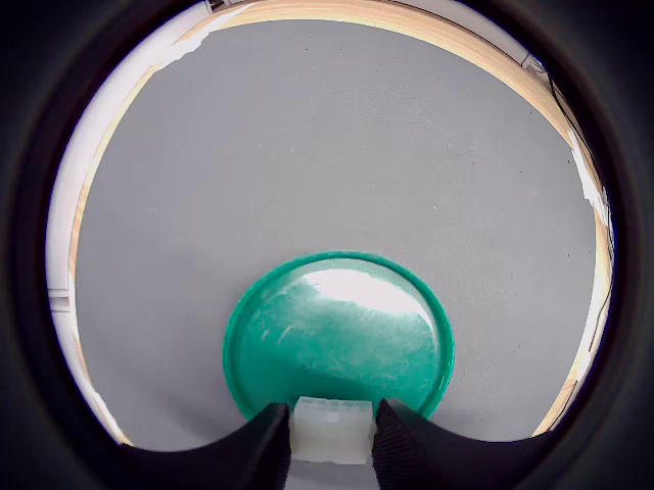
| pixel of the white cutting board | not in this picture |
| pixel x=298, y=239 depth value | 0.106 metres |
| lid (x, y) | x=336, y=332 |
